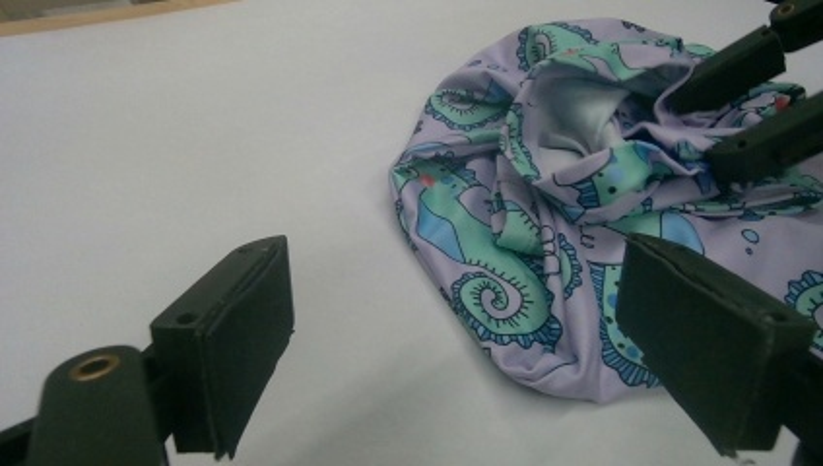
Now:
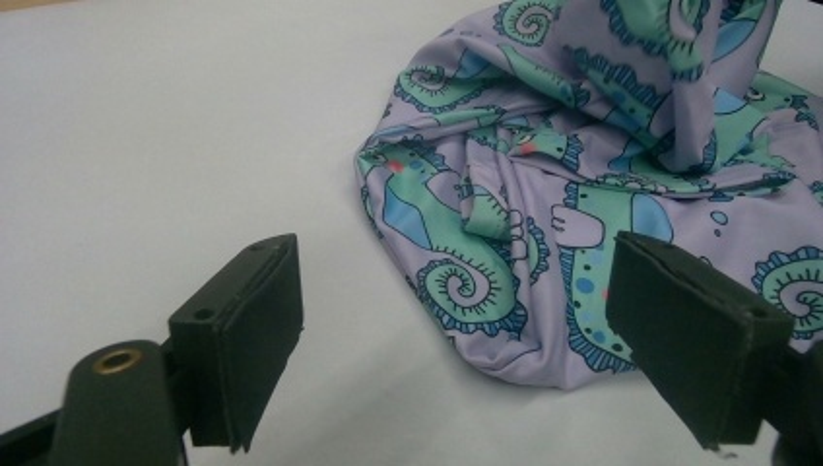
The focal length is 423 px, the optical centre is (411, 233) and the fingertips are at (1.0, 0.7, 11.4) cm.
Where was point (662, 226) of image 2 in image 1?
[693, 244]
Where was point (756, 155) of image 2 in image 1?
[786, 177]
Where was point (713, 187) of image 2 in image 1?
[742, 206]
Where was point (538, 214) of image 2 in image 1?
[568, 231]
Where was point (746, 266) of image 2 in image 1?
[778, 285]
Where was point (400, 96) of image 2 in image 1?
[431, 114]
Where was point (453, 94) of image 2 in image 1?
[482, 112]
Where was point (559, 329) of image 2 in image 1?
[594, 343]
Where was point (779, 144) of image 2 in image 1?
[808, 164]
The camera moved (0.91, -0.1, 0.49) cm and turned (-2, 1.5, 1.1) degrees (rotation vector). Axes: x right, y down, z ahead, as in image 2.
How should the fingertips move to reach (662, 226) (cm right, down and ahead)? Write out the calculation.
Match in image 1: (693, 244)
Lens distortion: small
With the camera's turn undone = (693, 244) rotated by (2, -1.5, -1.1) degrees = (677, 224)
Shift in x = 677 − 662 = 15 px
Pixels from centre = 677 − 411 = 266 px
Depth = (focal length × move right − pixels from centre × move ahead) / shift = (423 × 0.91 − 266 × 0.49) / 15 = (384.93 − 130.34) / 15 = 254.59 / 15 = 17.0 cm
Right of the camera = (x − centre x) × depth / focal length = (662 − 411) × 17.0 / 423 = 10.1 cm
Down from the camera = (y − centre y) × depth / focal length = (226 − 233) × 17.0 / 423 = -0.3 cm
From the fingertips = (right, down, depth) − fingertips = (10.1, -0.3, 17.0) − (1.0, 0.7, 11.4) = (9.1, -1.0, 5.6) cm
Is that point where the fingertips would close? no
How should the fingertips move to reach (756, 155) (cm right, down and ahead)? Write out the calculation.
Match in image 1: (786, 177)
Lens distortion: small
With the camera's turn undone = (786, 177) rotated by (2, -1.5, -1.1) degrees = (767, 156)
Shift in x = 767 − 756 = 11 px
Pixels from centre = 767 − 411 = 356 px
Depth = (focal length × move right − pixels from centre × move ahead) / shift = (423 × 0.91 − 356 × 0.49) / 11 = (384.93 − 174.44) / 11 = 210.49 / 11 = 19.1 cm
Right of the camera ≈ 15.7 cm
Down from the camera ≈ -3.6 cm
From the fingertips = (right, down, depth) − fingertips = (15.7, -3.6, 19.1) − (1.0, 0.7, 11.4) = (14.7, -4.3, 7.7) cm
Is that point where the fingertips would close? no
